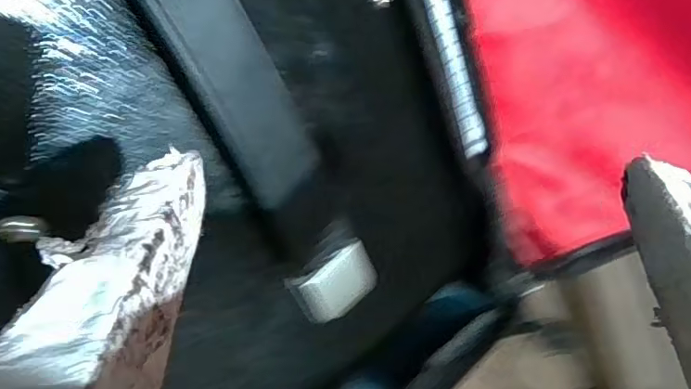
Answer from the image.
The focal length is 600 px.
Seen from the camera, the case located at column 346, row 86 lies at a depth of 9.3 inches.
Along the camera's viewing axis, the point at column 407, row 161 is 10.2 inches out.
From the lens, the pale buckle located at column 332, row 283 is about 9.7 inches away.
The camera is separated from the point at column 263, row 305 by 9.2 inches.
